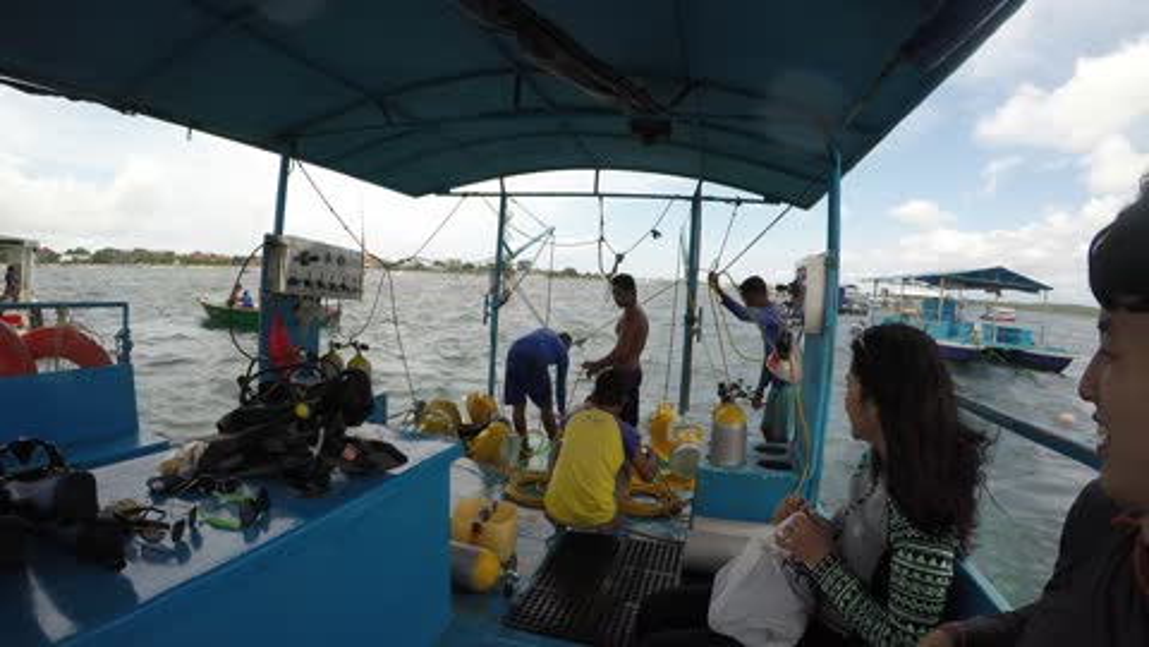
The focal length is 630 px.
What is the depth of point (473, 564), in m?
3.693
